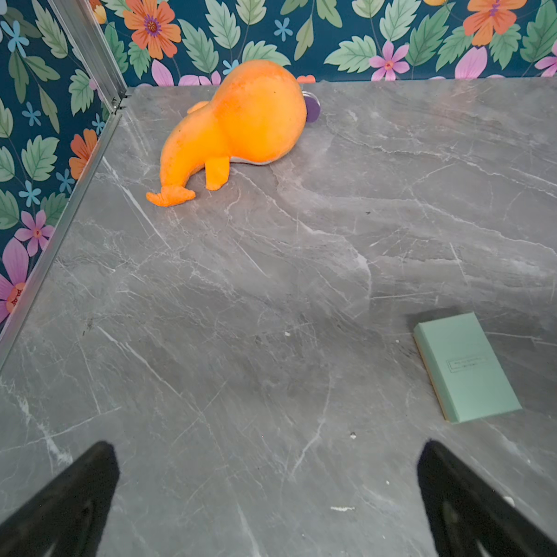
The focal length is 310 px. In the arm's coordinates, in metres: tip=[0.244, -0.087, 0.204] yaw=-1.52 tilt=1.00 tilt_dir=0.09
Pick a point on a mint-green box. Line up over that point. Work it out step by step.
Mint-green box: at (474, 391)
Where the gripper would land: (289, 469)
Error right in the image ~ 0.154 m
Error up in the image ~ 0.050 m
Image right, in the arm's axes = (cos(yaw), sin(yaw)) = (cos(-1.52), sin(-1.52)) = (0.051, -0.999)
Image up, in the arm's axes = (-sin(yaw), cos(yaw)) = (0.999, 0.051)
Move = error right * image right + error up * image up = 0.154 * (0.051, -0.999) + 0.050 * (0.999, 0.051) = (0.058, -0.151) m
New position = tip + move = (0.244, -0.087) + (0.058, -0.151) = (0.302, -0.238) m
Length of the move = sqrt(0.058**2 + (-0.151)**2) = 0.162 m
Lined up before the move (within 0.02 m)? 0.162 >= 0.02, so no
